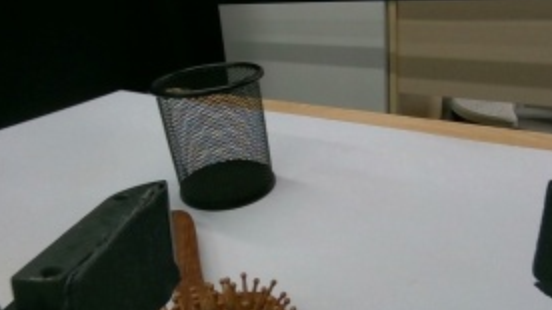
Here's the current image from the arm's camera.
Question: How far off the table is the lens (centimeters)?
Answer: ~17.4 centimetres

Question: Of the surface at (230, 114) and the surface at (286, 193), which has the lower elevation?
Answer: The surface at (286, 193)

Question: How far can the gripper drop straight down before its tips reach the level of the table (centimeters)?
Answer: ~11.7 centimetres

